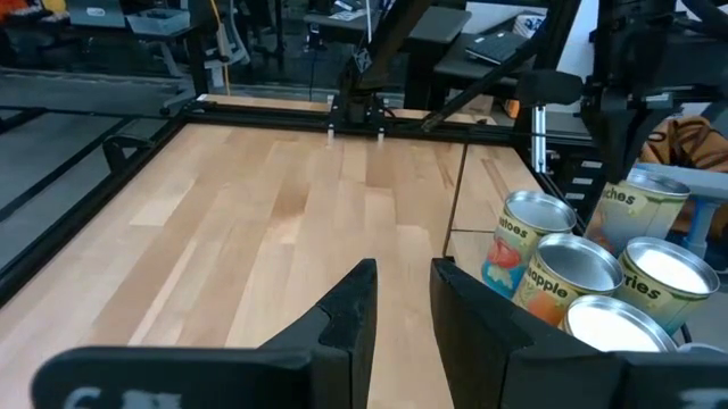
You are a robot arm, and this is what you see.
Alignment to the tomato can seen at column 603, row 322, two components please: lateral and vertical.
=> 15.4 centimeters to the right, then 10.6 centimeters down.
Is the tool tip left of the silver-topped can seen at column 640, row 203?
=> Yes.
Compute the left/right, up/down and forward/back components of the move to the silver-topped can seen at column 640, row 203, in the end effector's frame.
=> 25.3 centimeters to the right, then 6.0 centimeters down, then 23.6 centimeters forward.
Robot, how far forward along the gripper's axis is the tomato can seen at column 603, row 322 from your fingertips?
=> 11.6 centimeters.
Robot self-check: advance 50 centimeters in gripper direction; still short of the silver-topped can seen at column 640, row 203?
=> No.
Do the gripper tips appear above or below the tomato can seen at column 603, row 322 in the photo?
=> Above.
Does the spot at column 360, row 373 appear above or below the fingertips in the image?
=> Below.
